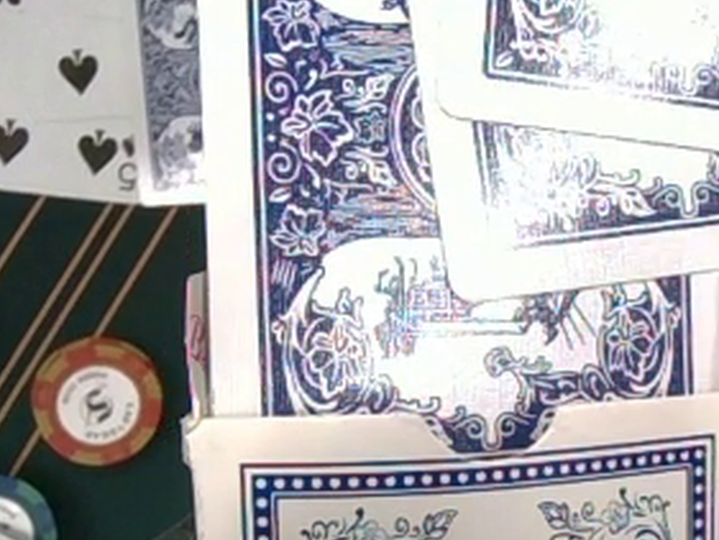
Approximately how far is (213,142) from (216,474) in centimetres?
3.5

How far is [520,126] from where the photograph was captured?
4.96 inches

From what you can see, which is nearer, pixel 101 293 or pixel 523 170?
pixel 523 170

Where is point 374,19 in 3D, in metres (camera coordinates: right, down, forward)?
(0.002, -0.028, 0.126)

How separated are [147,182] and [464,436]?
30.0 cm

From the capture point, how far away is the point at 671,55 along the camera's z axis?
12.9cm

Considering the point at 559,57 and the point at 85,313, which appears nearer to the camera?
the point at 559,57

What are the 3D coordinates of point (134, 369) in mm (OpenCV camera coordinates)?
(-73, 34, 382)

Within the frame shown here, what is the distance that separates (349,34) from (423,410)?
0.043 m

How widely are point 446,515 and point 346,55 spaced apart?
0.170 feet

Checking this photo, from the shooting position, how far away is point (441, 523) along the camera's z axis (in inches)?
4.66

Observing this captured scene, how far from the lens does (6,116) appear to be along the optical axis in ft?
1.336

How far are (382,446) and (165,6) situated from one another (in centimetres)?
32.6

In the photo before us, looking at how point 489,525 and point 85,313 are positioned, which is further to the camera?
point 85,313

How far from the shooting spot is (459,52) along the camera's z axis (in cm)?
12.6

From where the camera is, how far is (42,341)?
15.57 inches

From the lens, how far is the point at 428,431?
119 millimetres

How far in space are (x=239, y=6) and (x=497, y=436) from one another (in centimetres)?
5.5

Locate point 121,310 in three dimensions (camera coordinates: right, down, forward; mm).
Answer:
(-80, 15, 398)

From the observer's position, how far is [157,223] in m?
0.404

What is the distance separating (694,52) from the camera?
0.130m
